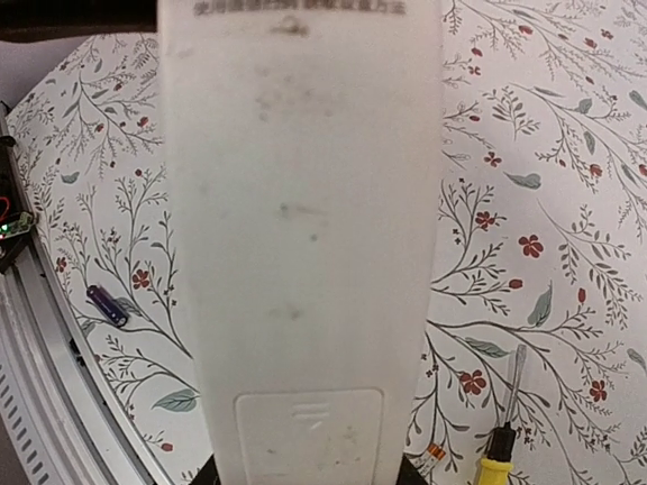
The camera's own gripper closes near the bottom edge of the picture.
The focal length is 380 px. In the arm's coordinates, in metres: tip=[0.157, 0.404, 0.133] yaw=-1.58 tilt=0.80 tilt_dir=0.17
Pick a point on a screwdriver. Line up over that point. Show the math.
Screwdriver: pixel (492, 472)
Spot straight below the gripper: (305, 463)
Offset right in the picture ≈ 0.081 m
Offset up in the picture ≈ -0.031 m
Picture right, in the arm's axes = (cos(yaw), sin(yaw)) = (cos(-1.58), sin(-1.58)) = (-0.009, -1.000)
Picture up, in the arm's axes = (-sin(yaw), cos(yaw)) = (1.000, -0.009)
Move = offset right · picture right + offset up · picture up = 0.081 · (-0.009, -1.000) + (-0.031) · (1.000, -0.009) = (-0.032, -0.081) m
Target = tip + move = (0.157, 0.404) + (-0.032, -0.081) = (0.125, 0.323) m
Length of the move = √((-0.032)² + (-0.081)²) = 0.087 m
Lined up to begin with (within 0.02 m)? 0.087 ≥ 0.02, so no
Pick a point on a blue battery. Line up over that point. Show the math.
Blue battery: pixel (106, 304)
Spot straight below the gripper: (305, 463)
Offset right in the picture ≈ -0.168 m
Offset up in the picture ≈ 0.082 m
Picture right, in the arm's axes = (cos(yaw), sin(yaw)) = (cos(-1.58), sin(-1.58)) = (-0.009, -1.000)
Picture up, in the arm's axes = (-sin(yaw), cos(yaw)) = (1.000, -0.009)
Move = offset right · picture right + offset up · picture up = -0.168 · (-0.009, -1.000) + 0.082 · (1.000, -0.009) = (0.084, 0.167) m
Target = tip + move = (0.157, 0.404) + (0.084, 0.167) = (0.241, 0.571) m
Length of the move = √(0.084² + 0.167²) = 0.187 m
Lined up to begin with (within 0.02 m)? 0.187 ≥ 0.02, so no
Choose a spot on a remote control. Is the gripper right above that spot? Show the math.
Remote control: pixel (299, 225)
Spot straight below the gripper: (305, 463)
Offset right in the picture ≈ 0.011 m
Offset up in the picture ≈ 0.040 m
Picture right, in the arm's axes = (cos(yaw), sin(yaw)) = (cos(-1.58), sin(-1.58)) = (-0.009, -1.000)
Picture up, in the arm's axes = (-sin(yaw), cos(yaw)) = (1.000, -0.009)
Move = offset right · picture right + offset up · picture up = 0.011 · (-0.009, -1.000) + 0.040 · (1.000, -0.009) = (0.040, -0.011) m
Target = tip + move = (0.157, 0.404) + (0.040, -0.011) = (0.197, 0.393) m
Length of the move = √(0.040² + (-0.011)²) = 0.041 m
Lined up (within 0.02 m)? 0.041 ≥ 0.02, so no
